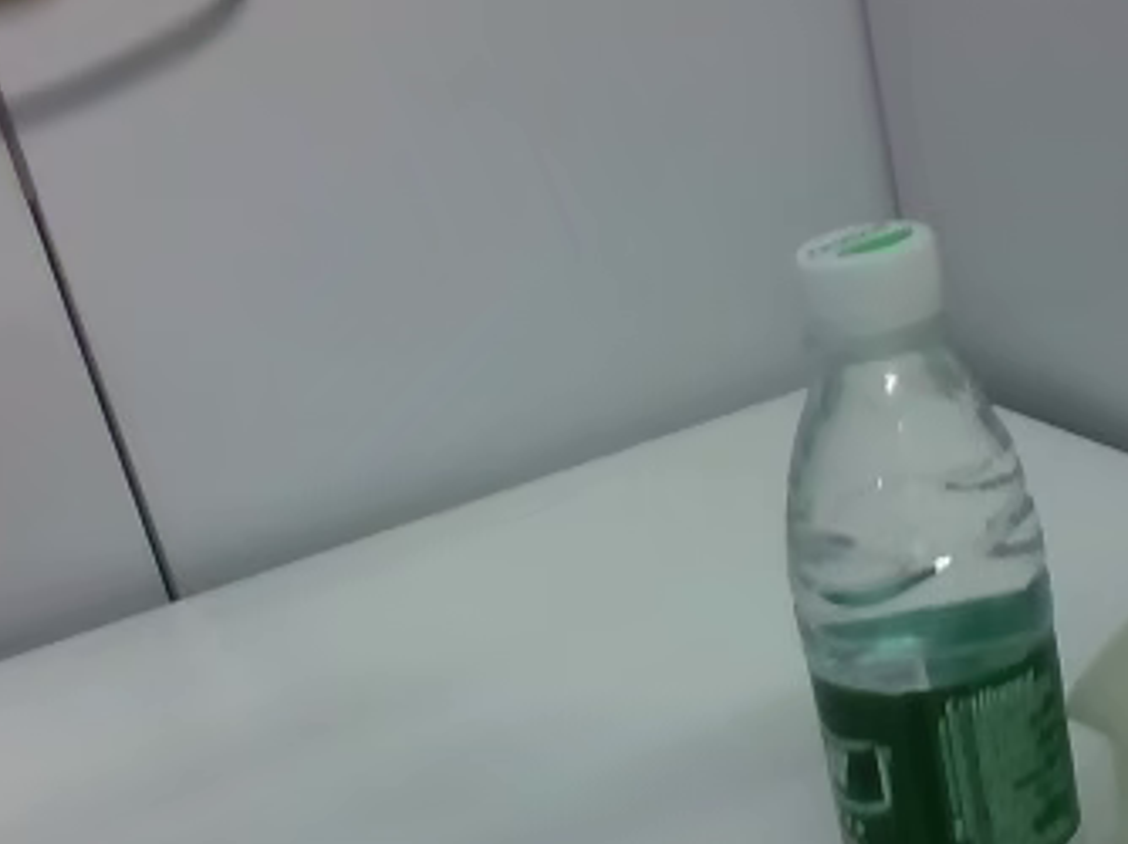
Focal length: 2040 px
Q: width of the white cap? A rough figure will do.
A: ~0.03 meters
Q: I want to know how far the white cap @ <869, 275> is from the bottle @ <920, 582>. A rough figure will do.
A: ~0.07 meters
Q: What's the camera depth reading for the bottle? A rough figure will do.
A: ~0.46 meters
Q: From where this photo was taken, how far away is the white cap? A rough figure will do.
A: ~0.44 meters
